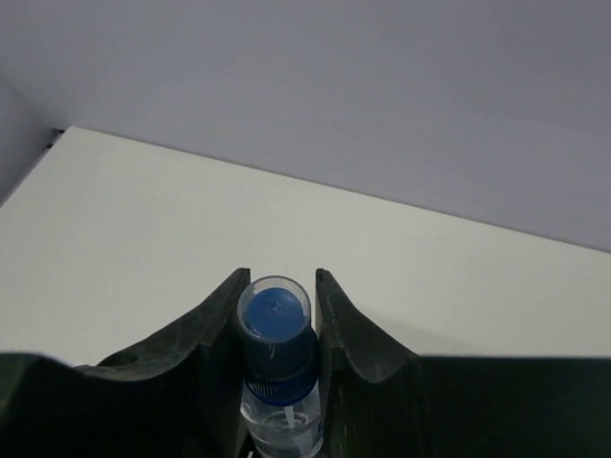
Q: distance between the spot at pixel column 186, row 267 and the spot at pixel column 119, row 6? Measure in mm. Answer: 254
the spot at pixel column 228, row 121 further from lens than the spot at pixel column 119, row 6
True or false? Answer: true
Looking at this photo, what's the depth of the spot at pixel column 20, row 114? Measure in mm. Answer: 610
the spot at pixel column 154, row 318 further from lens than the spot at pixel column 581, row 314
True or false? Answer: true
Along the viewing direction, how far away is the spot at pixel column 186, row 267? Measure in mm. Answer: 459
